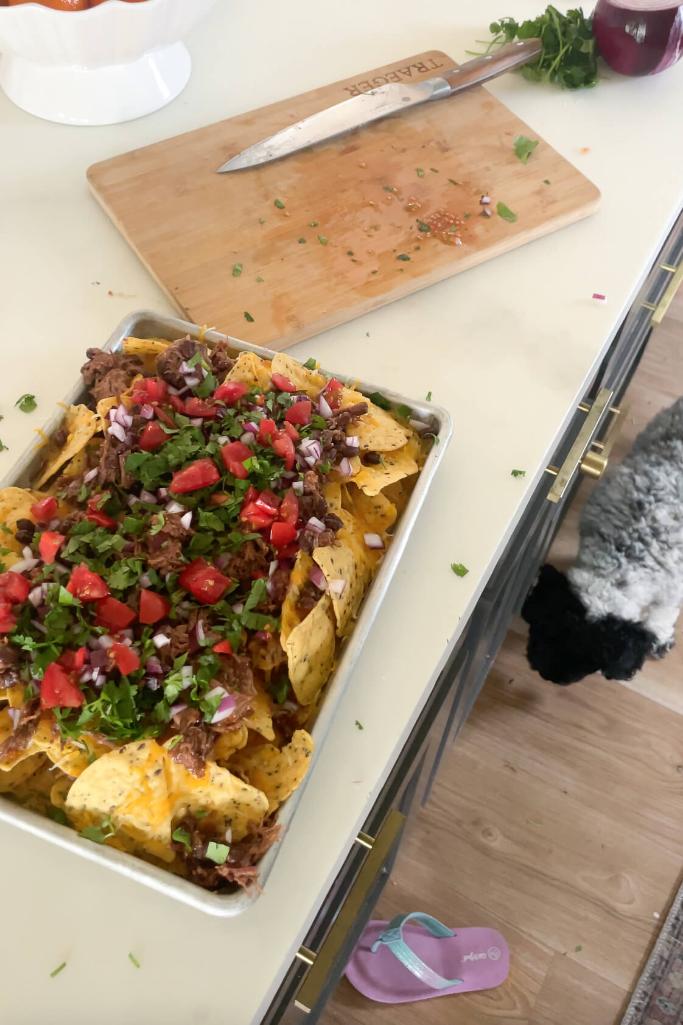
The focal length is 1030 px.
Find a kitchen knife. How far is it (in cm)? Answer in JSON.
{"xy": [384, 103], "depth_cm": 91.7}
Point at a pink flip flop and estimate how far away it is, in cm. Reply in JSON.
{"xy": [424, 960], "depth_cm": 104.4}
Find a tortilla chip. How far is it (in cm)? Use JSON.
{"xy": [127, 796], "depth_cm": 57.1}
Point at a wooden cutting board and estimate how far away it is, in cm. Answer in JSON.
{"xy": [334, 206], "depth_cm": 86.1}
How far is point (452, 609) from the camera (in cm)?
70.6
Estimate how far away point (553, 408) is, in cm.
79.4
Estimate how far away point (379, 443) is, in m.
0.68
